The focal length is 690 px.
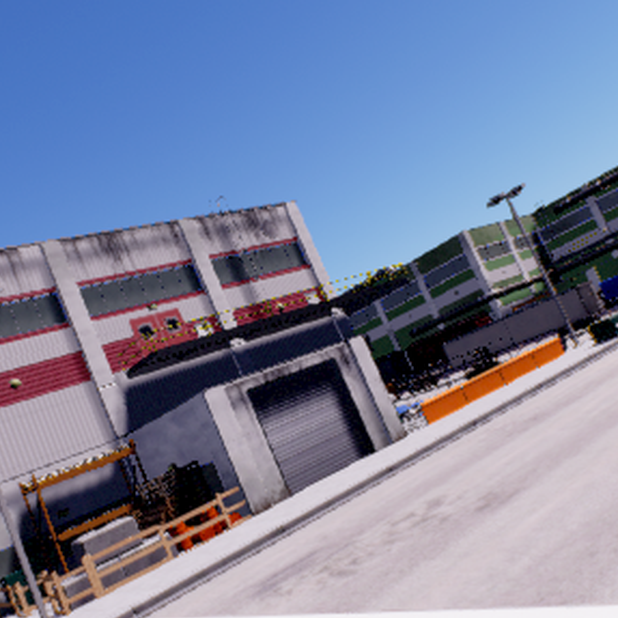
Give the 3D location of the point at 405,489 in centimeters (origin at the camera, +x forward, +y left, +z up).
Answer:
(1894, -257, -506)

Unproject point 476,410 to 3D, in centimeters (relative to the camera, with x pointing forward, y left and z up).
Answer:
(2954, -690, -442)

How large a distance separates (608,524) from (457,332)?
2880 inches

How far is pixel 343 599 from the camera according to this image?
11056mm

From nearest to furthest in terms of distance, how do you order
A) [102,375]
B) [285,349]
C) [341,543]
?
[341,543] < [102,375] < [285,349]

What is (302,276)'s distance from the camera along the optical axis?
137 feet

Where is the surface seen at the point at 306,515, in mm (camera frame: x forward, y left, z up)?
(20245, 143, -6257)

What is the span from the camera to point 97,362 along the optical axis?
31265 millimetres

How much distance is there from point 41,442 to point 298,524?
46.3 feet

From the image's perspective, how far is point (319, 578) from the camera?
1304 centimetres

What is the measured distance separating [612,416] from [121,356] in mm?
22157

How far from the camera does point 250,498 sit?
24342mm

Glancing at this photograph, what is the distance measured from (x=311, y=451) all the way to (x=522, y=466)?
1264 centimetres

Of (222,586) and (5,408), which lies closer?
(222,586)

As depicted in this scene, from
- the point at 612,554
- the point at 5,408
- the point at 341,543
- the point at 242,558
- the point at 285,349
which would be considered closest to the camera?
the point at 612,554

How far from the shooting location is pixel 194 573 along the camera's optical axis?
1741 cm

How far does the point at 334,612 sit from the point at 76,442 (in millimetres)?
21760

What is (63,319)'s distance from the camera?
31.4 m

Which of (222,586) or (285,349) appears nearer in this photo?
(222,586)

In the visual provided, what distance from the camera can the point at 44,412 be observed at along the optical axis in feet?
95.3

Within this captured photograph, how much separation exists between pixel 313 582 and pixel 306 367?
15.9 meters

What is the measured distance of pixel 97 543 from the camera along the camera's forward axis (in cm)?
2063

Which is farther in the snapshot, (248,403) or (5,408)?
(5,408)
